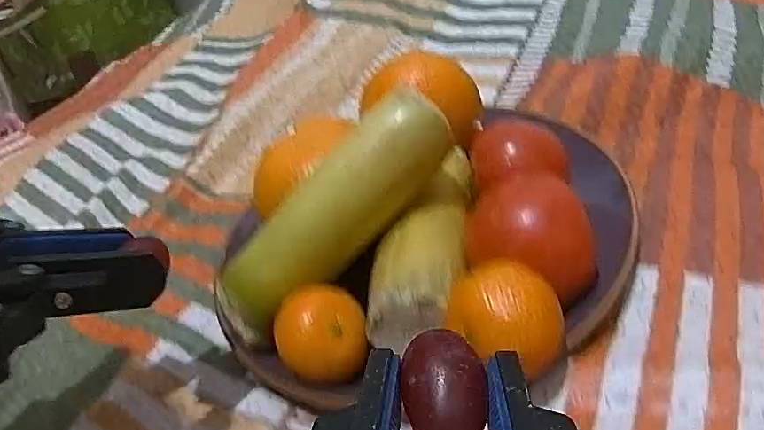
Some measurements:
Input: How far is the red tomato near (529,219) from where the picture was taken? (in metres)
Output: About 0.184 m from the camera.
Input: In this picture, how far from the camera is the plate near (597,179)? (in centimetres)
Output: Somewhere near 23.8 cm.
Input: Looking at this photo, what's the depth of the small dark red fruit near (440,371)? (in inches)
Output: It's roughly 4.4 in from the lens.
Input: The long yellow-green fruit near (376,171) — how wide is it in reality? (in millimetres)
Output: It measures about 35 mm.
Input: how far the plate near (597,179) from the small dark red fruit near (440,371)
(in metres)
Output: The distance is about 0.155 m.
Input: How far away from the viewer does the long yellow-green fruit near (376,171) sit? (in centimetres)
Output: Roughly 19.8 cm from the viewpoint.
